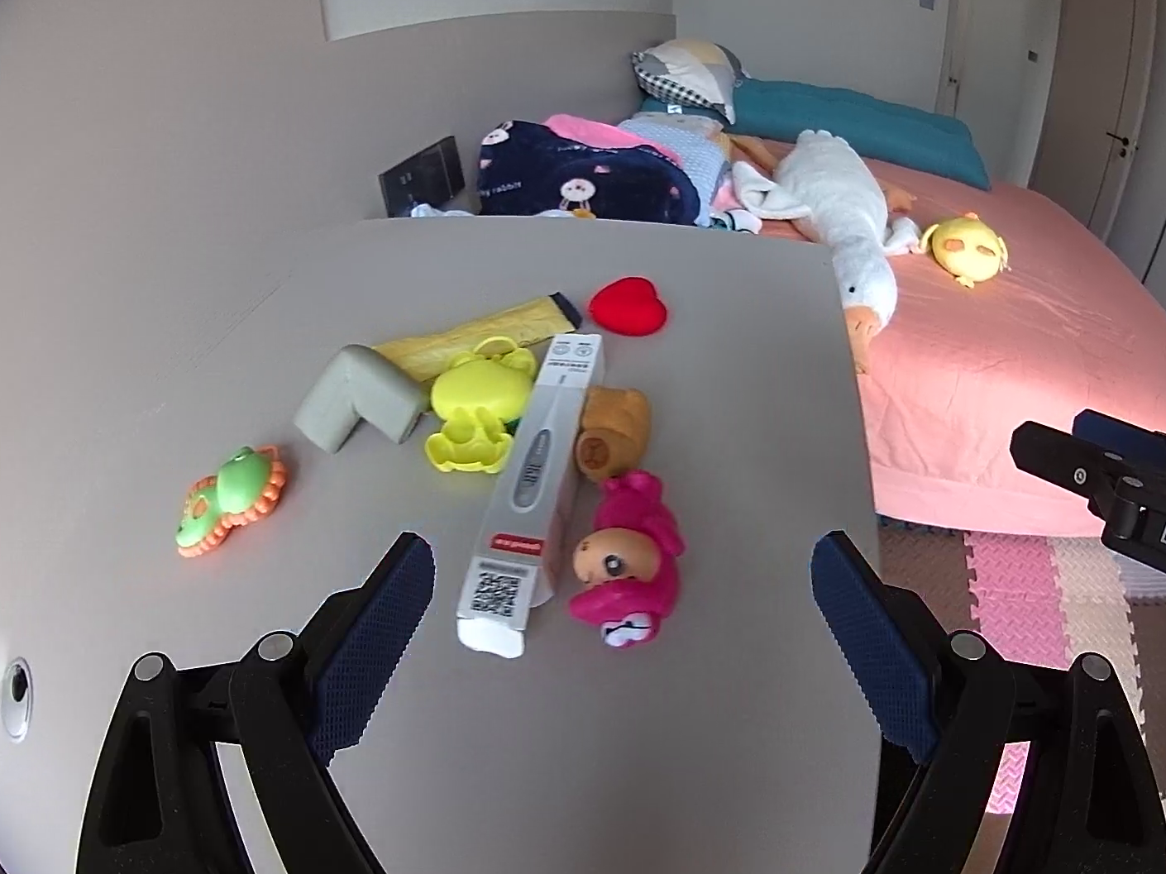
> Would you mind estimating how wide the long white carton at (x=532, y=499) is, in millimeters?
30 millimeters.
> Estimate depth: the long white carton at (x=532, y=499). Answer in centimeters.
19.9 centimeters.
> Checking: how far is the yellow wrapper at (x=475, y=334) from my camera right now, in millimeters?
297 millimeters.
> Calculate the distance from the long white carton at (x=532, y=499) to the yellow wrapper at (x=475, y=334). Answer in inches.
5.5 inches.
